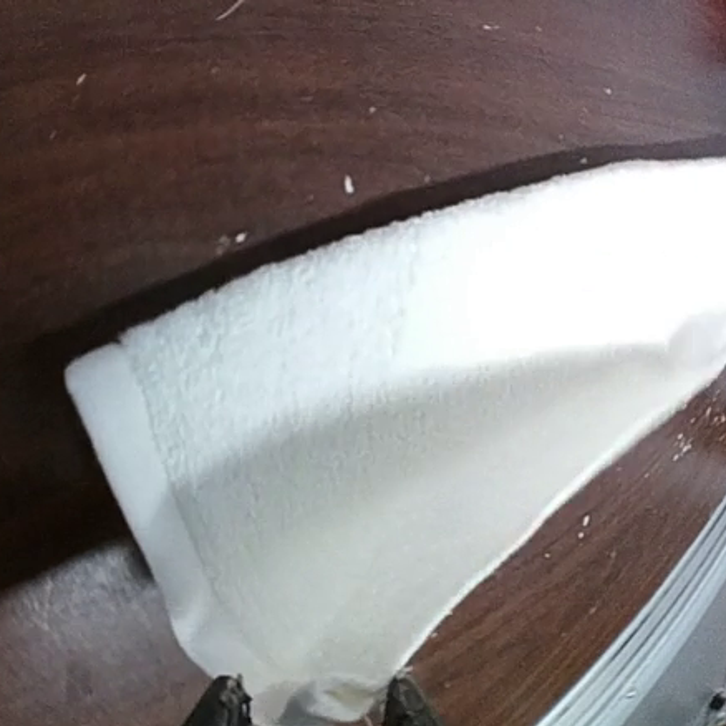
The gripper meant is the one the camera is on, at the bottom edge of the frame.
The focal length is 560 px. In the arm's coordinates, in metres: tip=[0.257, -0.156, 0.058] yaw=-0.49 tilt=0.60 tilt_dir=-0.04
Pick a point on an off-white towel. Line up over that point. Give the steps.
Off-white towel: pixel (332, 440)
Spot straight below the gripper: (208, 592)
Error right in the picture ≈ 0.035 m
Error up in the picture ≈ 0.037 m
Picture right, in the arm's axes = (cos(yaw), sin(yaw)) = (cos(-0.49), sin(-0.49)) = (0.882, -0.471)
Picture up, in the arm's axes = (-sin(yaw), cos(yaw)) = (0.471, 0.882)
Move = error right · picture right + error up · picture up = 0.035 · (0.882, -0.471) + 0.037 · (0.471, 0.882) = (0.048, 0.016) m
Goal = tip + move = (0.257, -0.156) + (0.048, 0.016) = (0.305, -0.140) m
Length of the move = √(0.048² + 0.016²) = 0.051 m
Already lined up (within 0.02 m)? 0.051 ≥ 0.02, so no
